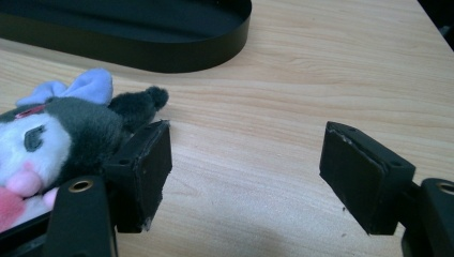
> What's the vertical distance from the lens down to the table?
~13cm.
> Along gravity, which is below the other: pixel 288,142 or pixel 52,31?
Pixel 288,142.
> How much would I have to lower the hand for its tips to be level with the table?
~4cm.
